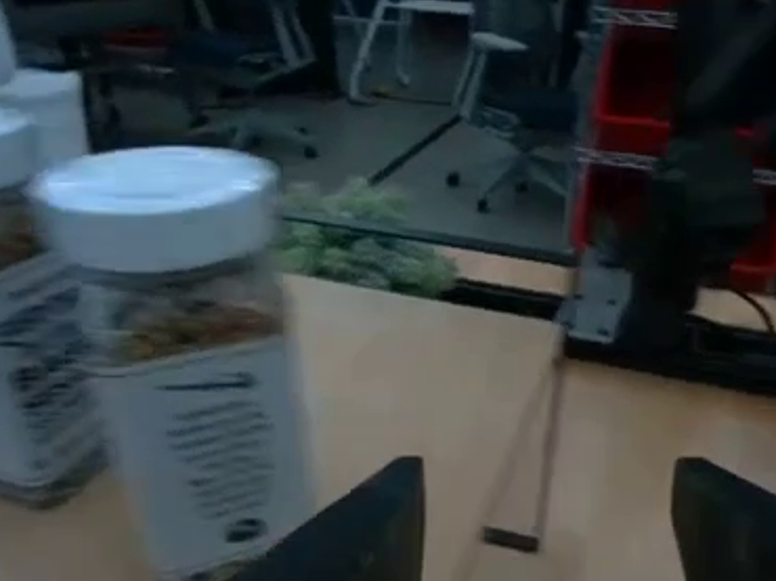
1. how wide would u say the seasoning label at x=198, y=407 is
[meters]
0.044
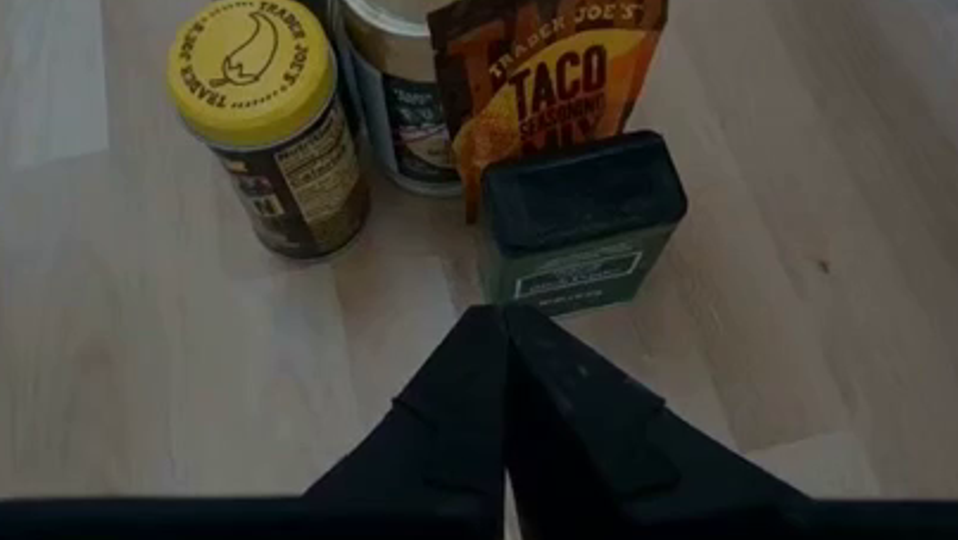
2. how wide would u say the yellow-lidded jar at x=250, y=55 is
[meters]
0.039
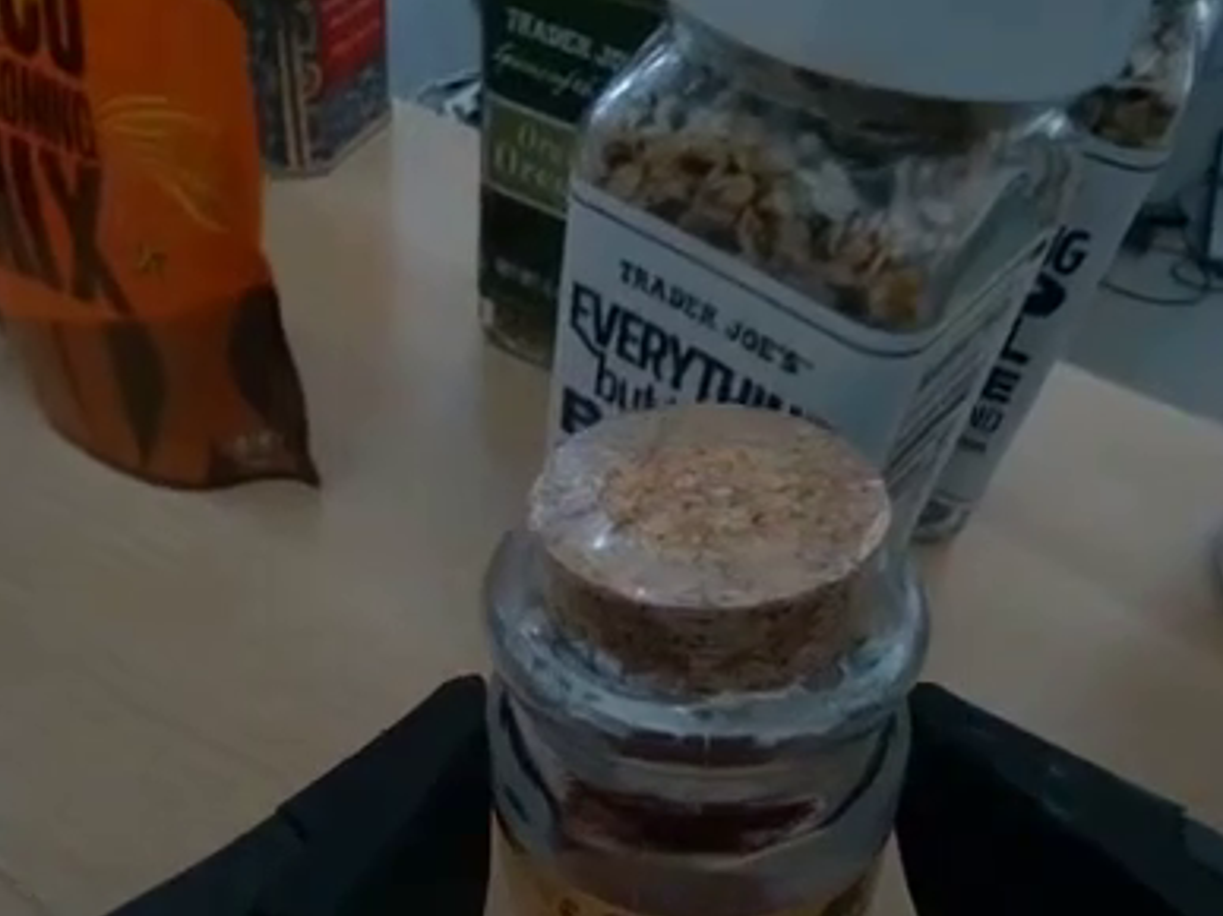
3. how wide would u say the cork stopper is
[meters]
0.025
